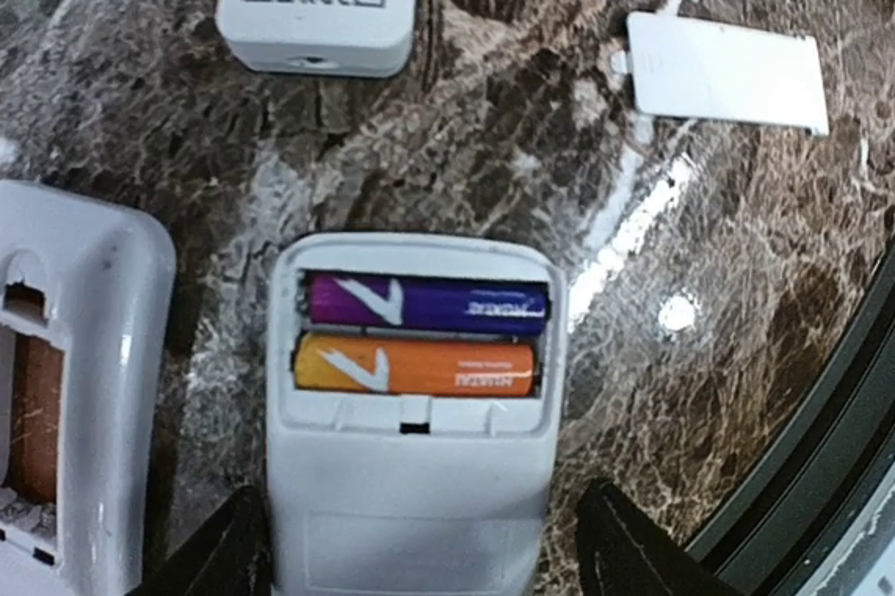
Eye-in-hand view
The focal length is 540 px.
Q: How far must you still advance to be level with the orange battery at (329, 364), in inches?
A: Looks like 0.3 in.
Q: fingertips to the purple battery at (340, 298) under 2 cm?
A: No
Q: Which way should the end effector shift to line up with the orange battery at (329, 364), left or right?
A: Easy: left.
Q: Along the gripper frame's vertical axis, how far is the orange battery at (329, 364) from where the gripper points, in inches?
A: It's 1.2 in up in the gripper's frame.
